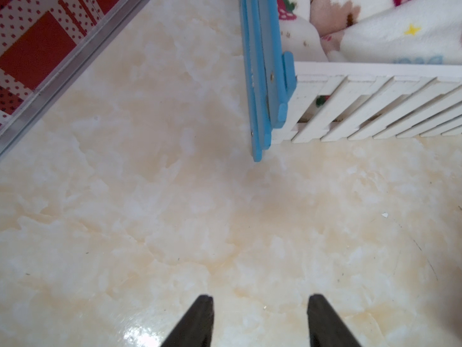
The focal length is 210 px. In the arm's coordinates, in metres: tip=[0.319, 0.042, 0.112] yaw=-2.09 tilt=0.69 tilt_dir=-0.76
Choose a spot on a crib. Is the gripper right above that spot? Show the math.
Crib: pixel (384, 100)
Going straight down, the gripper lands at: (237, 269)
Error right in the picture: about 0.098 m
Error up in the picture: about 0.118 m
Picture right, in the arm's axes = (cos(yaw), sin(yaw)) = (cos(-2.09), sin(-2.09)) = (-0.496, -0.868)
Picture up, in the arm's axes = (-sin(yaw), cos(yaw)) = (0.868, -0.496)
Move = error right * picture right + error up * picture up = 0.098 * (-0.496, -0.868) + 0.118 * (0.868, -0.496) = (0.054, -0.144) m
New position = tip + move = (0.319, 0.042) + (0.054, -0.144) = (0.373, -0.102) m
Length of the move = sqrt(0.054^2 + (-0.144)^2) = 0.154 m
Lined up (within 0.02 m)? 0.154 >= 0.02, so no
